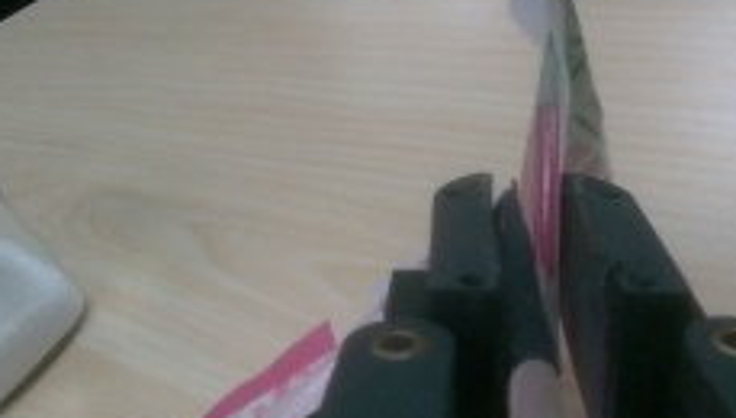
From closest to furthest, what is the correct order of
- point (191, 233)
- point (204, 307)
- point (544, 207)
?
point (544, 207) < point (204, 307) < point (191, 233)

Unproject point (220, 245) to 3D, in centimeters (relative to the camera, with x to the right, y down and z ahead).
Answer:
(-6.3, 1.6, 31.8)

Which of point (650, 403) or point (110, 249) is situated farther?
point (110, 249)

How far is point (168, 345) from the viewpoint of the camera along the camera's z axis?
28.1 centimetres

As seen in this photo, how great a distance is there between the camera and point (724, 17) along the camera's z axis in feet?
1.09

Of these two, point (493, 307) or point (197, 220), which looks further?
point (197, 220)

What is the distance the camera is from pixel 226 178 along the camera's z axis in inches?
14.08

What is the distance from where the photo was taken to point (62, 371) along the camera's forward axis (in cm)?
28.9

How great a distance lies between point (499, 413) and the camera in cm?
7.6

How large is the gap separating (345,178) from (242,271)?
0.208ft

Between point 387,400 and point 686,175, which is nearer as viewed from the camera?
point 387,400

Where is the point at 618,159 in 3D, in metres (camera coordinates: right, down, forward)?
(0.104, -0.020, 0.278)

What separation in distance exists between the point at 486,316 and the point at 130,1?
606 mm

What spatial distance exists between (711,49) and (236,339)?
0.25 metres

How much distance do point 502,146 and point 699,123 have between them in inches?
3.33

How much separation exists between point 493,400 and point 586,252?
2.1cm

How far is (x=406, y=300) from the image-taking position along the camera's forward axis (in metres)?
0.08

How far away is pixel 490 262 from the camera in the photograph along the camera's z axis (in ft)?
0.26

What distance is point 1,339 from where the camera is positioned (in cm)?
27.8

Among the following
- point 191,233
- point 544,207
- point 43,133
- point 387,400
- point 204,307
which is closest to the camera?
point 387,400

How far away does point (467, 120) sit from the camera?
332 mm

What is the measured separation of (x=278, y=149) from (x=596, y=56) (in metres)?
0.17

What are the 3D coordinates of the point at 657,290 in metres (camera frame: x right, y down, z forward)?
(0.030, 0.008, 0.069)
